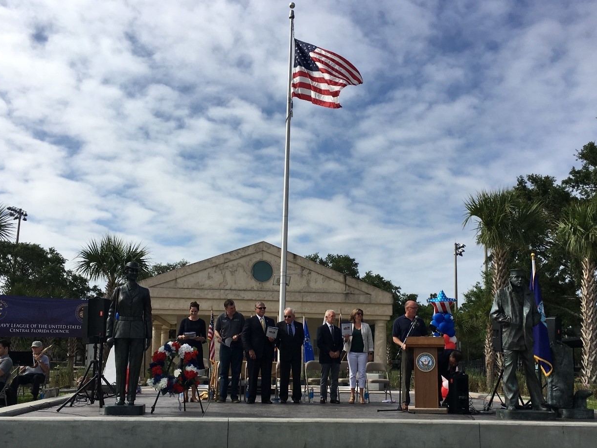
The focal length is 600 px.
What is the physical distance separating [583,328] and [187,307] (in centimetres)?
1787

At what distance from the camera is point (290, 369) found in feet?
50.2

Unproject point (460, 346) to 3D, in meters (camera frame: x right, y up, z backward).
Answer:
(14.70, -11.13, -54.16)

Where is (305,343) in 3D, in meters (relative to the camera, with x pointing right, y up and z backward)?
(0.19, -3.42, -17.20)

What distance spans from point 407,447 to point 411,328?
13.0 feet

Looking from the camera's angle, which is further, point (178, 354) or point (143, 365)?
point (143, 365)

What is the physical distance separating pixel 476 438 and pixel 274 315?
78.2 feet

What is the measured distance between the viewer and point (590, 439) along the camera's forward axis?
323 inches

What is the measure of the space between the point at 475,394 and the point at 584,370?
7.94m

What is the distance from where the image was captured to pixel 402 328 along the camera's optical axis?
12091 millimetres

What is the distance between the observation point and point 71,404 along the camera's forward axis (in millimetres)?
11391

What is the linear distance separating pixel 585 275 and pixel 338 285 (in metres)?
12.3

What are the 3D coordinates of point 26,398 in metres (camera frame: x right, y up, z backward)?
(-7.85, -5.04, -17.40)

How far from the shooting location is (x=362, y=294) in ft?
102

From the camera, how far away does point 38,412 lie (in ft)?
33.6

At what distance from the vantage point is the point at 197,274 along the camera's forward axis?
99.8ft

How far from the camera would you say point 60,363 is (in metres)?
46.4

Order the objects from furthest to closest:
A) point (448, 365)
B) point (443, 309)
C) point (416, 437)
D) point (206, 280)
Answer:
point (206, 280) > point (443, 309) > point (448, 365) > point (416, 437)

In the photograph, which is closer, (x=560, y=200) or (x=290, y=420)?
(x=290, y=420)

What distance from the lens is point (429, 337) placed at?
35.1 feet

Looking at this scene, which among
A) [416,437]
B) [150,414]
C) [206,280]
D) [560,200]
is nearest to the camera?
[416,437]

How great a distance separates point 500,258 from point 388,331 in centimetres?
4207
